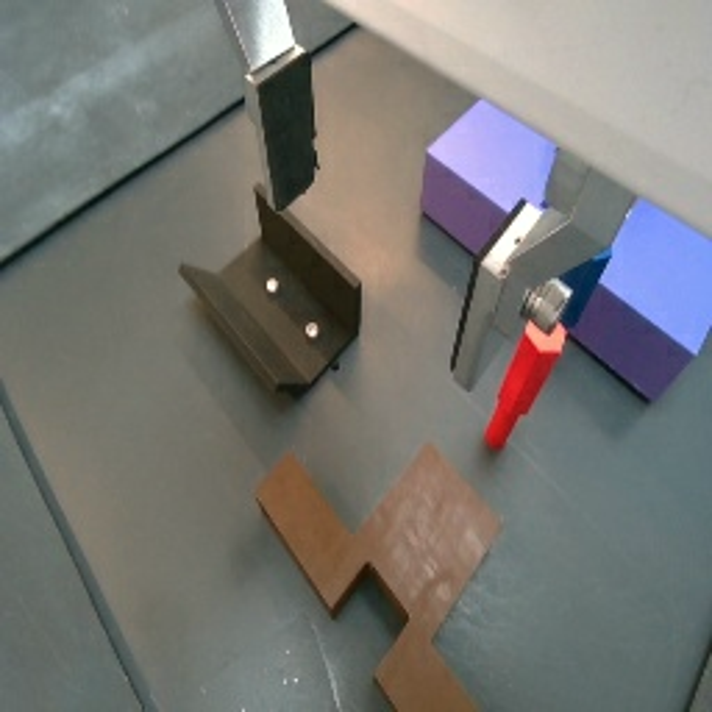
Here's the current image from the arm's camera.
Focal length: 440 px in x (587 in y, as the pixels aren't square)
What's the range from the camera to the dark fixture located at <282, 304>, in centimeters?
The z-distance from the camera to the dark fixture located at <282, 304> is 36.6 centimeters.
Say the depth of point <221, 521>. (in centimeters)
Relative to the camera, point <221, 521> sits at a depth of 29.5 centimeters.
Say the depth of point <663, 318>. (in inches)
From the lens, point <663, 318> is about 11.8 inches away.
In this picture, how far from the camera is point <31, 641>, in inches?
From where the picture was taken, point <31, 641> is about 9.3 inches away.
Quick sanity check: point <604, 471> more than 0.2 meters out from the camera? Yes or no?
yes
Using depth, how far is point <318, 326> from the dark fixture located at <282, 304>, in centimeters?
The direct distance between point <318, 326> and the dark fixture located at <282, 304> works out to 3.6 centimeters.
